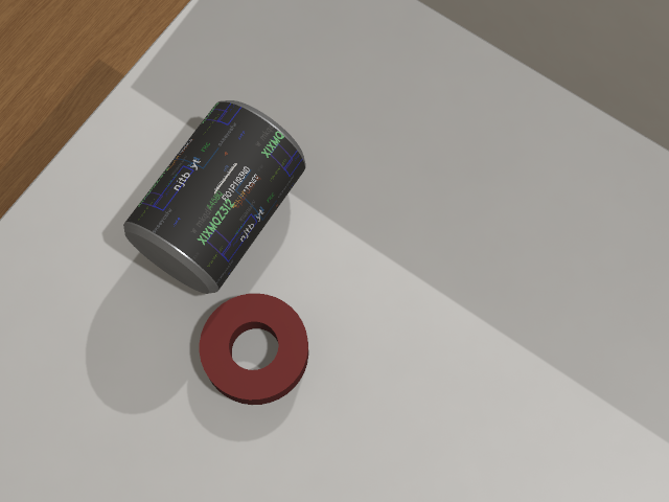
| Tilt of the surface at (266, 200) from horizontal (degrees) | 65 |
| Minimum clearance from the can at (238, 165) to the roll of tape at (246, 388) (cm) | 0.8 |
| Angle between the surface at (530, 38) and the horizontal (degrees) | 90 |
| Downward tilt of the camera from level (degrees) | 71 |
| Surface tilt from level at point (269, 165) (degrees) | 42 |
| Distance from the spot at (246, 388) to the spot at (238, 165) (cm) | 14.1 |
